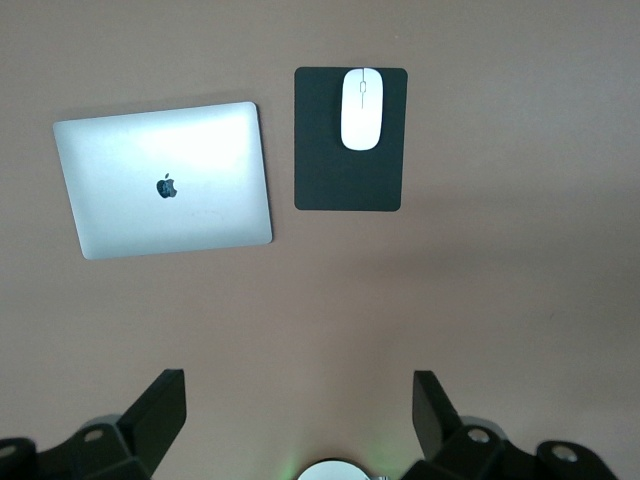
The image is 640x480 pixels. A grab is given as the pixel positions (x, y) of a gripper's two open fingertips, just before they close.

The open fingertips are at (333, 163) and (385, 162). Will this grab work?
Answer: No

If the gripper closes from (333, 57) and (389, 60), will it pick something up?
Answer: No

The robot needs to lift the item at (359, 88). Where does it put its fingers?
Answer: [[333, 111], [387, 111]]

